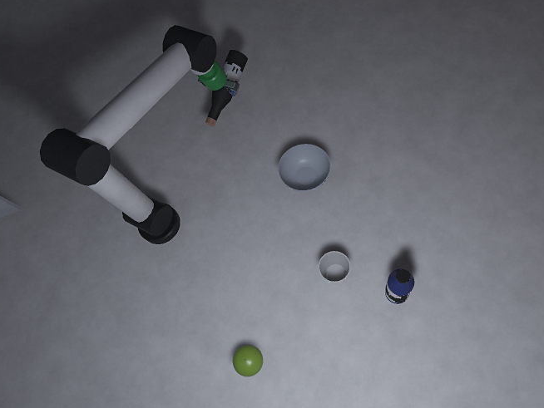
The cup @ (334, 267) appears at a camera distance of 119 centimetres.
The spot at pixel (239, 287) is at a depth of 122 centimetres.
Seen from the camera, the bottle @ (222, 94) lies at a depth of 132 centimetres.
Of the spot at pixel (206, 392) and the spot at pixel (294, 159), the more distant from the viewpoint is the spot at pixel (294, 159).
